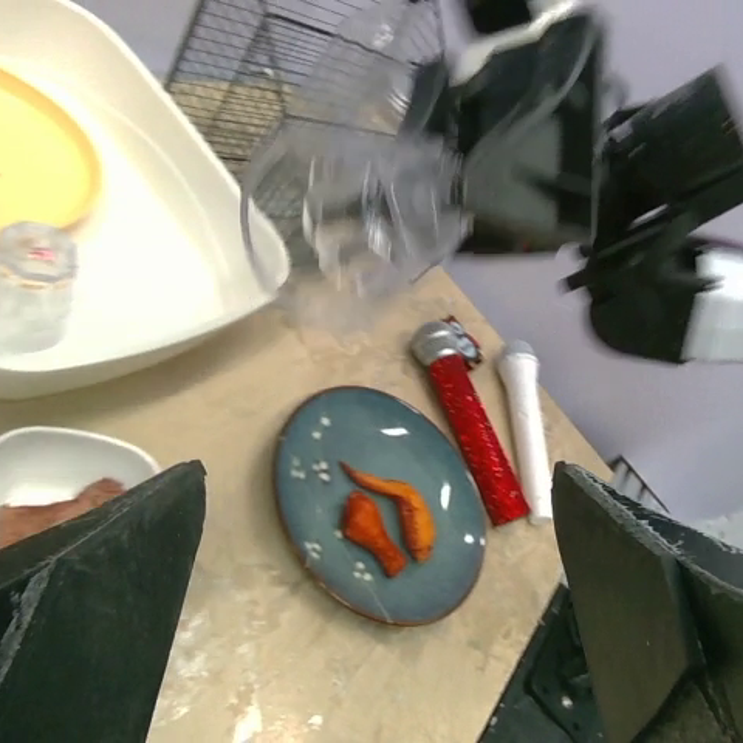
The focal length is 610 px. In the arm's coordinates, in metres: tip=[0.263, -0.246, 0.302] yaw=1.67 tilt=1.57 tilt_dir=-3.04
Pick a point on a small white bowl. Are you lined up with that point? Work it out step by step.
Small white bowl: at (36, 465)
Where the gripper would land, going straight down: (97, 717)
Gap right in the picture ≈ -0.079 m
Gap up in the picture ≈ 0.122 m
Picture right, in the arm's axes = (cos(yaw), sin(yaw)) = (cos(1.67), sin(1.67)) = (-0.099, 0.995)
Picture up, in the arm's axes = (-sin(yaw), cos(yaw)) = (-0.995, -0.099)
Move = gap right × picture right + gap up × picture up = -0.079 × (-0.099, 0.995) + 0.122 × (-0.995, -0.099) = (-0.114, -0.091) m
Target = tip + move = (0.263, -0.246) + (-0.114, -0.091) = (0.149, -0.337) m
Length of the move = √((-0.114)² + (-0.091)²) = 0.146 m
Lined up (within 0.02 m)? 0.146 ≥ 0.02, so no
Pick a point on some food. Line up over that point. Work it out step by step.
Food: at (362, 527)
Where the gripper would land, going straight down: (97, 717)
Gap right in the picture ≈ 0.145 m
Gap up in the picture ≈ 0.145 m
Picture right, in the arm's axes = (cos(yaw), sin(yaw)) = (cos(1.67), sin(1.67)) = (-0.099, 0.995)
Picture up, in the arm's axes = (-sin(yaw), cos(yaw)) = (-0.995, -0.099)
Move = gap right × picture right + gap up × picture up = 0.145 × (-0.099, 0.995) + 0.145 × (-0.995, -0.099) = (-0.159, 0.130) m
Target = tip + move = (0.263, -0.246) + (-0.159, 0.130) = (0.104, -0.116) m
Length of the move = √((-0.159)² + 0.130²) = 0.205 m
Lined up before moving (within 0.02 m)? 0.205 ≥ 0.02, so no
